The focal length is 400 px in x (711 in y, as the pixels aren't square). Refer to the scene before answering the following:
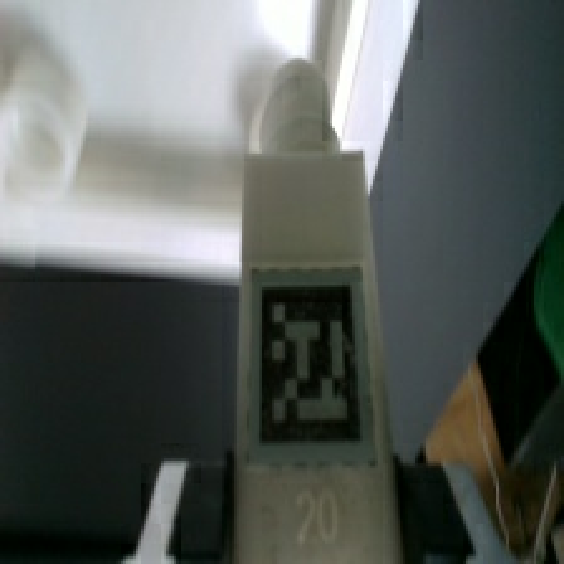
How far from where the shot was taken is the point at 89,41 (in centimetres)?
18.9

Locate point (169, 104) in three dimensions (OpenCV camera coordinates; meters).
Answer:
(-0.061, -0.051, 0.208)

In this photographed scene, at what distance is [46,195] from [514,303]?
1.18m

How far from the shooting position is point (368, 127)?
0.619 ft

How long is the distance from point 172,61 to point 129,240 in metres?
0.06

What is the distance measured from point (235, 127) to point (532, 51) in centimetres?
16.1

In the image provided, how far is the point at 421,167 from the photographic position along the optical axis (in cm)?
24.3

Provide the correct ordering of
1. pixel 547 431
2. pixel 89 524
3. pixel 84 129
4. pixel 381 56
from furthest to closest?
pixel 547 431
pixel 89 524
pixel 84 129
pixel 381 56

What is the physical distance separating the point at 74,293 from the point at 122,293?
1.21 inches

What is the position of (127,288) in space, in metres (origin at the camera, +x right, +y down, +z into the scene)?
(-0.108, 0.004, 0.270)

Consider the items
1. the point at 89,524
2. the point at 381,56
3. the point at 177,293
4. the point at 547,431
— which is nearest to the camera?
the point at 381,56

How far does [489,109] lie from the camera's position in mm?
227

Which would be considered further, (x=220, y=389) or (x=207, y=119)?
(x=220, y=389)

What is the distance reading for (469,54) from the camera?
0.690 feet

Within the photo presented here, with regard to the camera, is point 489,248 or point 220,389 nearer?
point 489,248

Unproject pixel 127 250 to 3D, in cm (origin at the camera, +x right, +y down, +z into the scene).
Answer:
(-8.6, -0.8, 21.5)

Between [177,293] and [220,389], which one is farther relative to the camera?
[220,389]

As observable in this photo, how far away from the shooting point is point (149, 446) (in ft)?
1.21

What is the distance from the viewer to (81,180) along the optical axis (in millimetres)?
201

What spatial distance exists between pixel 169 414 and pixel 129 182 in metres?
0.17

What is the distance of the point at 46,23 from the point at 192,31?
66 mm

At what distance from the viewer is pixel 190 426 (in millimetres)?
358

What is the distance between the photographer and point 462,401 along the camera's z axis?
1.67m
